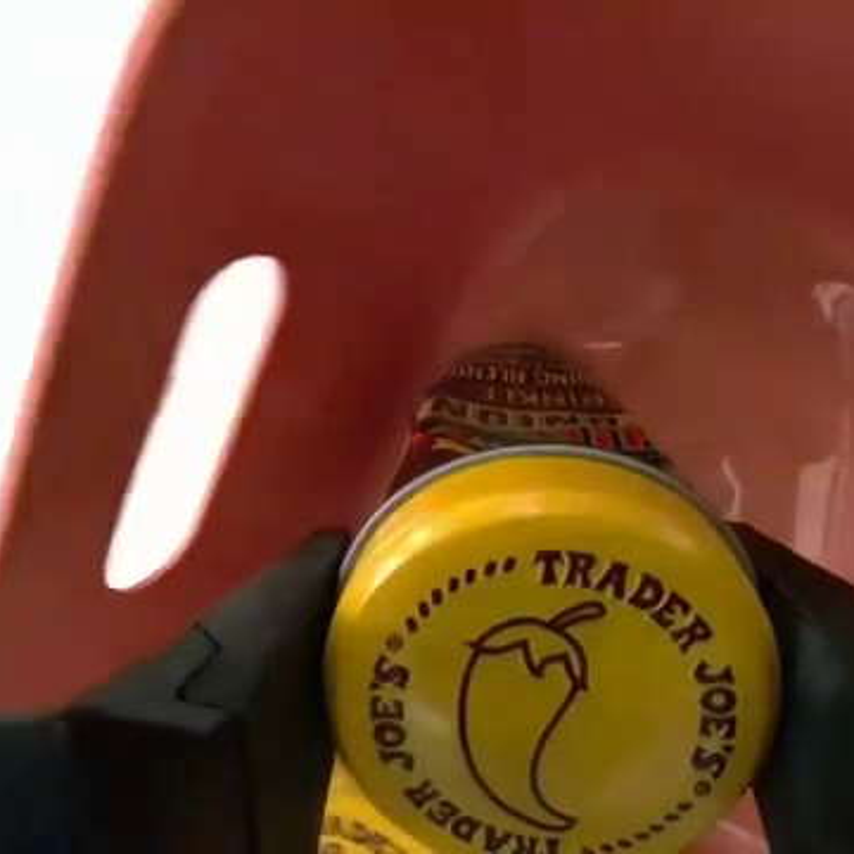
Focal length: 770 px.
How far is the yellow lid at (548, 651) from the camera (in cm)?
7.8
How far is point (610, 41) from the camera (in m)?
0.163
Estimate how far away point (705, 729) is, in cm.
7.7
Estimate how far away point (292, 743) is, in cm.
7.3
